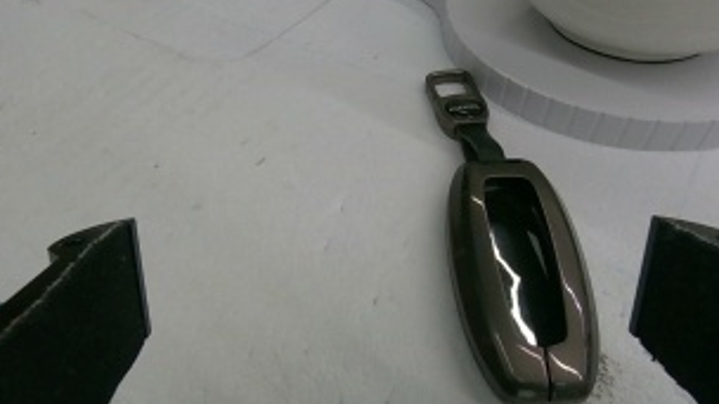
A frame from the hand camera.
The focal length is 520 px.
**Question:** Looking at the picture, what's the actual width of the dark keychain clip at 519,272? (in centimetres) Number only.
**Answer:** 4.0

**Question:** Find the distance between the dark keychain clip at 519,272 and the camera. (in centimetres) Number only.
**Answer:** 15.8

